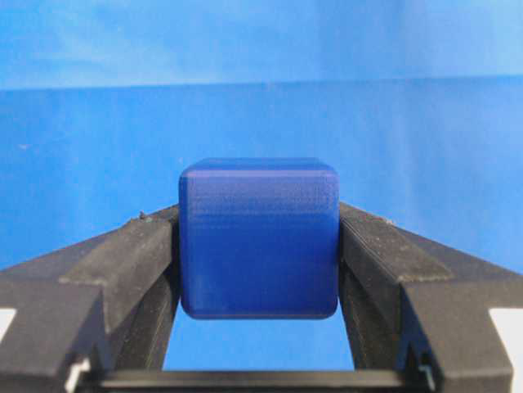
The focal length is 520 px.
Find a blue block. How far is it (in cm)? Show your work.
Position in the image: (259, 237)
Endpoints: (179, 238), (338, 238)
Apparent size = 338 - 179 = 159 px
True size ≈ 4.2 cm
Depth = focal length × true size / apparent size = 520 × 4.2 / 159 = 13.7 cm
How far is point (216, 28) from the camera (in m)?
0.343
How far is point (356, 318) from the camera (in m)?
0.129
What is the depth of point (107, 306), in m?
0.099
